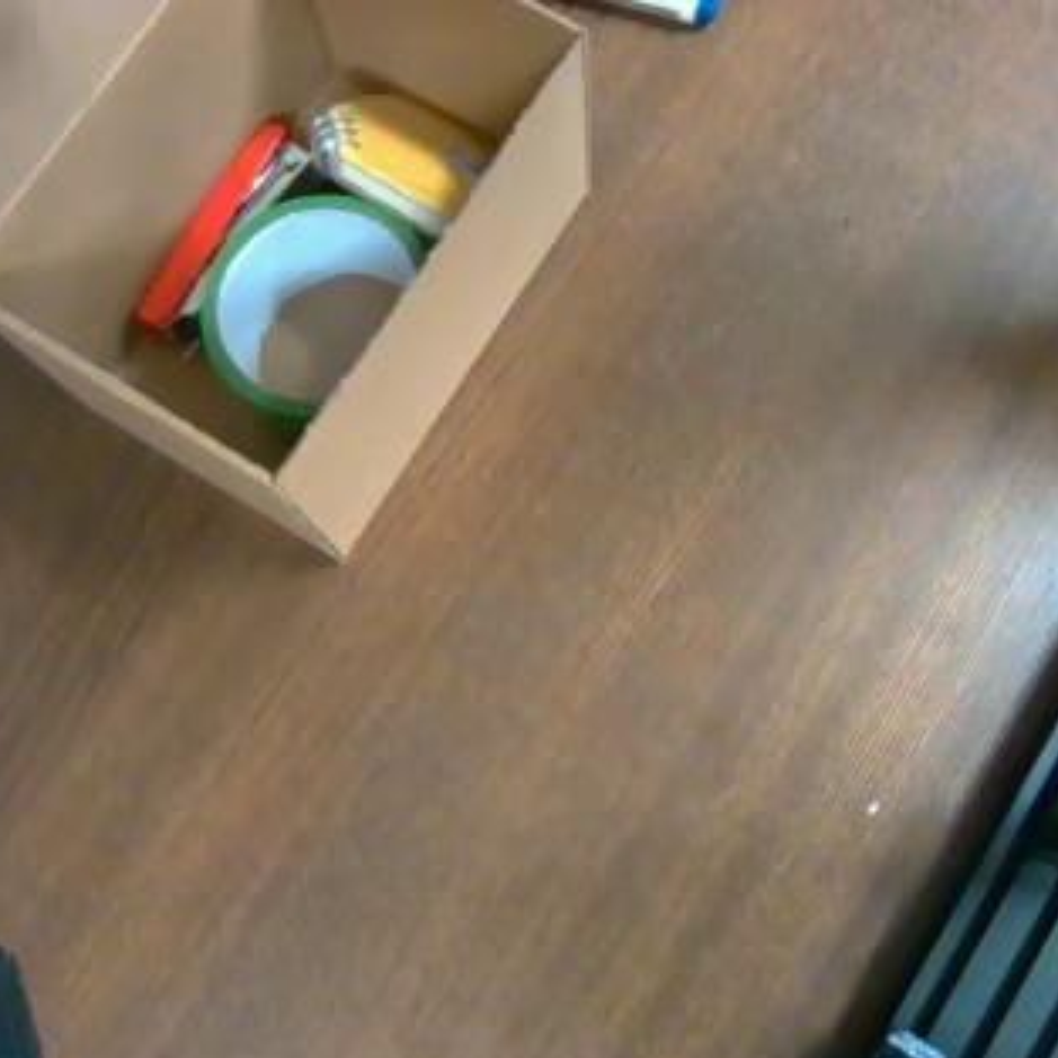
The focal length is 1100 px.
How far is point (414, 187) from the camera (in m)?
0.411
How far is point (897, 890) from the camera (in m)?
0.417
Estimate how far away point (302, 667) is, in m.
0.436
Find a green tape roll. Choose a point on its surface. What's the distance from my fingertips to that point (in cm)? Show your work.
Where the fingertips would meet: at (566, 997), depth ≈ 9.5 cm
Green tape roll: at (326, 238), depth ≈ 42.6 cm
Forward = object depth − fingertip depth = 42.6 − 9.5 = 33.1 cm
Right of the fingertips ≈ -9.7 cm
Down from the fingertips ≈ -17.8 cm
Straight-line distance = √(forward² + right² + down²) = √(33.1² + (-9.7)² + (-17.8)²) = 38.8 cm
